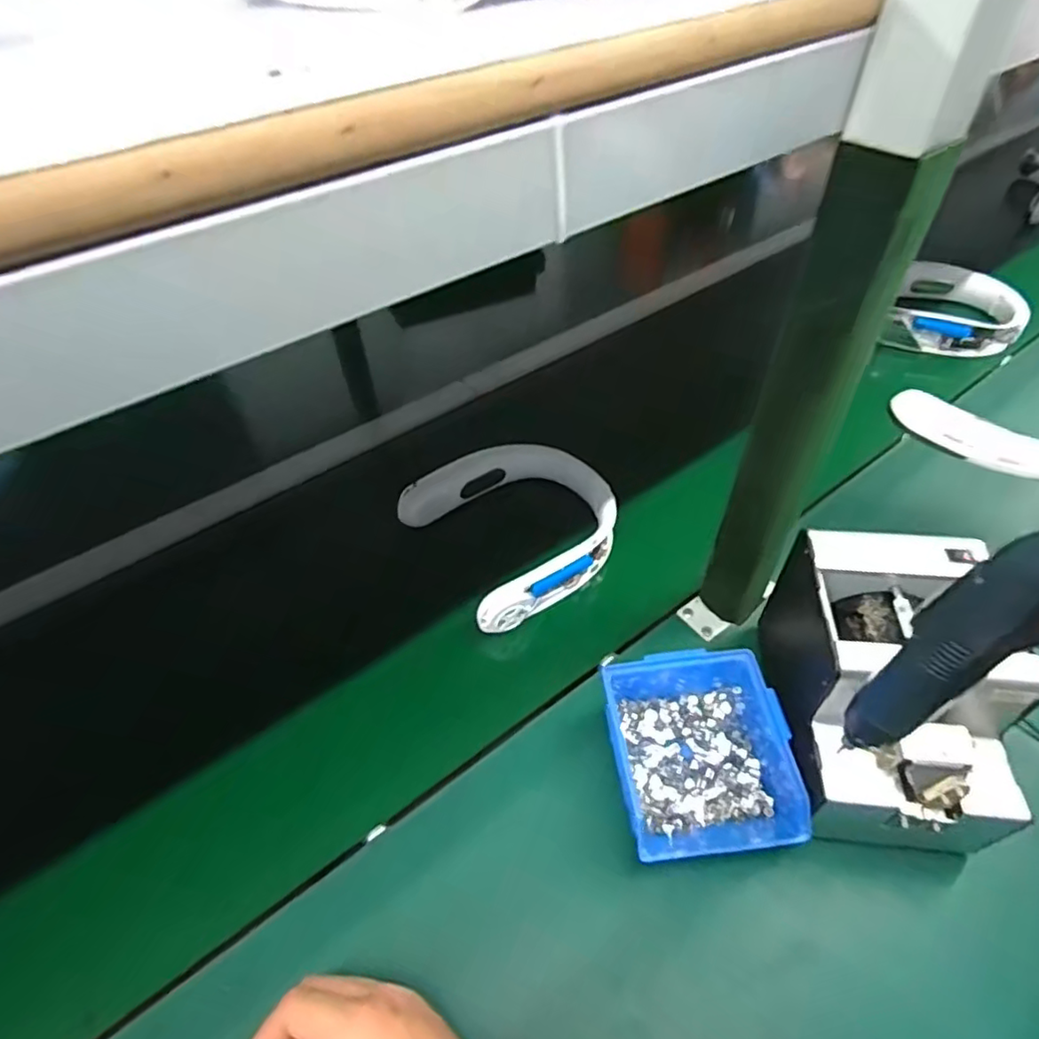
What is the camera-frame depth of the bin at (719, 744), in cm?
46.9
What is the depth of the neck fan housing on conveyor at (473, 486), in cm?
65.2
